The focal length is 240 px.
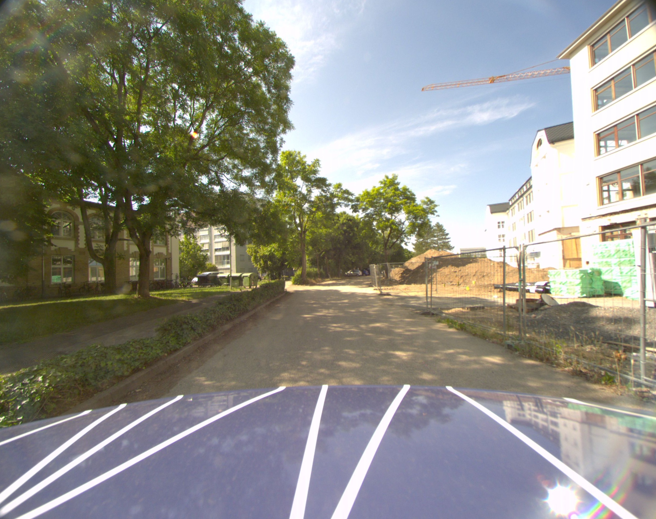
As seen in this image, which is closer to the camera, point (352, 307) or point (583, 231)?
point (352, 307)

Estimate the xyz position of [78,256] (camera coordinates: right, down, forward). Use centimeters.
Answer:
(-2011, -23, 1933)

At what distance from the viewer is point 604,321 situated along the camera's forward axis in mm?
5611

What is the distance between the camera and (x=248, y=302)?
861cm

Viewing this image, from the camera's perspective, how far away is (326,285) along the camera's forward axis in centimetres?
2585

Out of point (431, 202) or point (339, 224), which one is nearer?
point (431, 202)

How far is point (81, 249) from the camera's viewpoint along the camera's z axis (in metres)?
19.5

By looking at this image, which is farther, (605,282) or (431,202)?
(431,202)

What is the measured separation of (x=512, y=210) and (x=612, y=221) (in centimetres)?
5444

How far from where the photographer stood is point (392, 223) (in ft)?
78.9

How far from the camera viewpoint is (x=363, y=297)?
14.8 meters

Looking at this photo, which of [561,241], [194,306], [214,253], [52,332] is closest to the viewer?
[52,332]

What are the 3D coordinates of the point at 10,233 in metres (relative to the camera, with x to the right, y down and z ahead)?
(-11.60, -0.95, 8.74)

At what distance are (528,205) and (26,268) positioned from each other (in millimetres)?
70637

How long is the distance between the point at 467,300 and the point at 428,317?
5.95m

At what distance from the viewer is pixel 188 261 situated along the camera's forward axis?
39467 mm

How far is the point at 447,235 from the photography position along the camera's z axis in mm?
77795

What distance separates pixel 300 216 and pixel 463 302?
60.4 ft

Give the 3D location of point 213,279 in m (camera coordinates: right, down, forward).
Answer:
(-11.41, 1.98, 24.04)

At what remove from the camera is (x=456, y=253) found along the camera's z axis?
39.2 m

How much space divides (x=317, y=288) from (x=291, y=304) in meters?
9.72

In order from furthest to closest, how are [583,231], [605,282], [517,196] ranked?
[517,196] > [583,231] > [605,282]

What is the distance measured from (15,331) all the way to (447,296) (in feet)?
56.3
